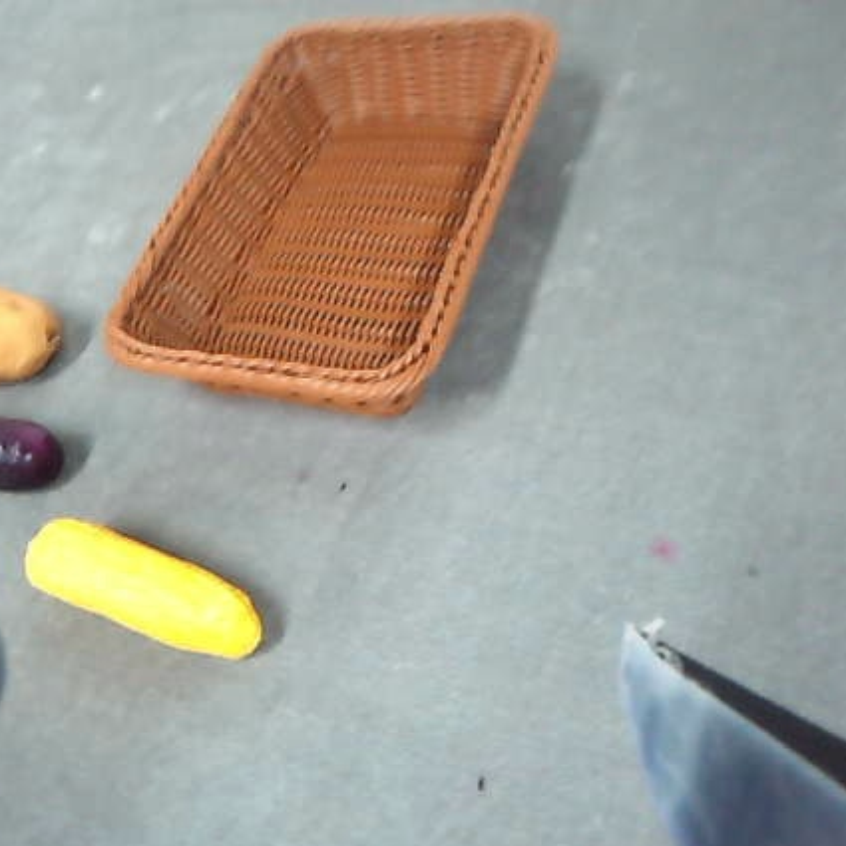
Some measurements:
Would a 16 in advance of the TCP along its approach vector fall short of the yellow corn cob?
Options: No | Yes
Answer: No
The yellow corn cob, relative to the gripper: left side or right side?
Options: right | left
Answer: left
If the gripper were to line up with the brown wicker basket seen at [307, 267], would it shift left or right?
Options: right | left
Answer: left
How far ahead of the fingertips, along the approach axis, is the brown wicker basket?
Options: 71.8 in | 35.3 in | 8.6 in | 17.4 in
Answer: 17.4 in
